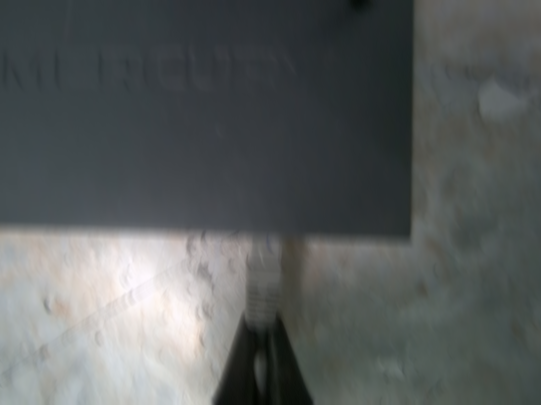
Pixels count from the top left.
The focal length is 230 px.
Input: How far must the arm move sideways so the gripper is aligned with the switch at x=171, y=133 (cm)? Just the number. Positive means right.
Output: -2.9
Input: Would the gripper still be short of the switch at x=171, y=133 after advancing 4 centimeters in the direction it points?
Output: nope
